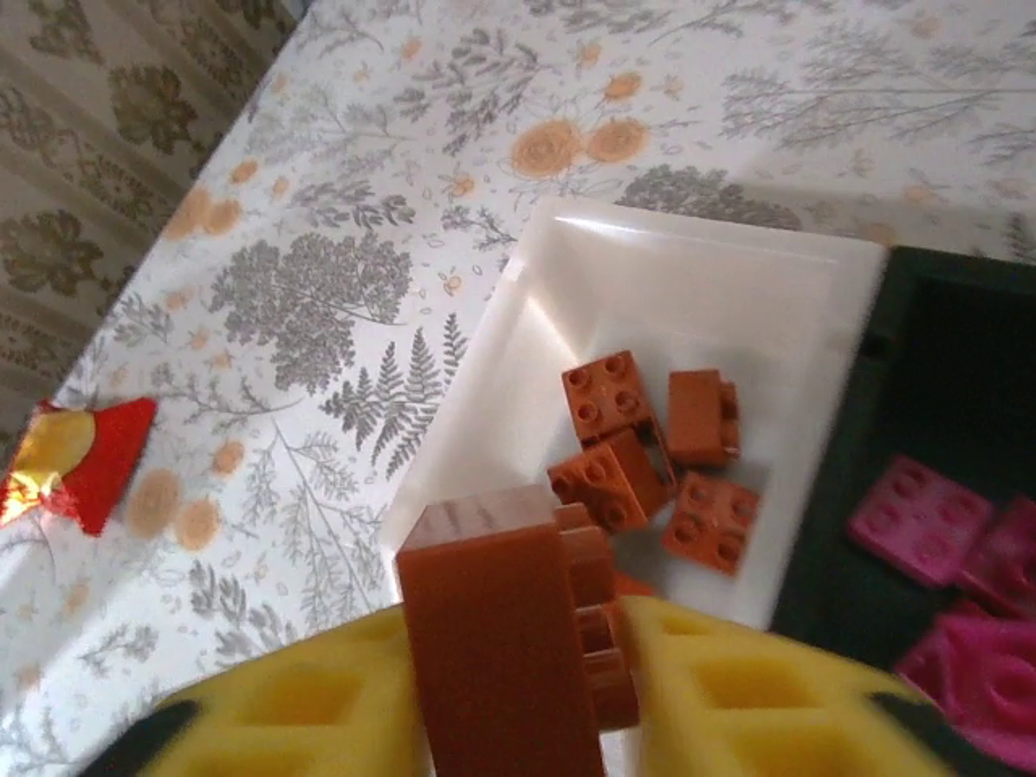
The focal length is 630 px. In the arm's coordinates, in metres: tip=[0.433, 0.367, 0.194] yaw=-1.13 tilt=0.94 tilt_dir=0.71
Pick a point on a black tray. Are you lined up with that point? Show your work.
Black tray: pixel (941, 389)
Going straight down, the gripper lands at: (530, 628)
Gap right in the picture ≈ 0.104 m
Gap up in the picture ≈ 0.086 m
Picture right, in the arm's axes = (cos(yaw), sin(yaw)) = (cos(-1.13), sin(-1.13)) = (0.427, -0.904)
Picture up, in the arm's axes = (-sin(yaw), cos(yaw)) = (0.904, 0.427)
Move = gap right × picture right + gap up × picture up = 0.104 × (0.427, -0.904) + 0.086 × (0.904, 0.427) = (0.122, -0.057) m
Target = tip + move = (0.433, 0.367) + (0.122, -0.057) = (0.555, 0.310) m
Length of the move = √(0.122² + (-0.057)²) = 0.135 m
Lined up (within 0.02 m)? 0.135 ≥ 0.02, so no
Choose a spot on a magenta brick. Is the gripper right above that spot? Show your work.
Magenta brick: pixel (918, 522)
Going straight down, the gripper lands at: (530, 628)
Gap right in the picture ≈ 0.084 m
Gap up in the picture ≈ 0.040 m
Picture right, in the arm's axes = (cos(yaw), sin(yaw)) = (cos(-1.13), sin(-1.13)) = (0.427, -0.904)
Picture up, in the arm's axes = (-sin(yaw), cos(yaw)) = (0.904, 0.427)
Move = gap right × picture right + gap up × picture up = 0.084 × (0.427, -0.904) + 0.040 × (0.904, 0.427) = (0.072, -0.059) m
Target = tip + move = (0.433, 0.367) + (0.072, -0.059) = (0.505, 0.308) m
Length of the move = √(0.072² + (-0.059)²) = 0.093 m
Lined up (within 0.02 m)? 0.093 ≥ 0.02, so no
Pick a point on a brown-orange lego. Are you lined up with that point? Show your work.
Brown-orange lego: pixel (703, 437)
Going straight down, the gripper lands at: (530, 628)
Gap right in the picture ≈ 0.020 m
Gap up in the picture ≈ 0.076 m
Picture right, in the arm's axes = (cos(yaw), sin(yaw)) = (cos(-1.13), sin(-1.13)) = (0.427, -0.904)
Picture up, in the arm's axes = (-sin(yaw), cos(yaw)) = (0.904, 0.427)
Move = gap right × picture right + gap up × picture up = 0.020 × (0.427, -0.904) + 0.076 × (0.904, 0.427) = (0.077, 0.014) m
Target = tip + move = (0.433, 0.367) + (0.077, 0.014) = (0.510, 0.381) m
Length of the move = √(0.077² + 0.014²) = 0.078 m
Lined up (within 0.02 m)? 0.078 ≥ 0.02, so no
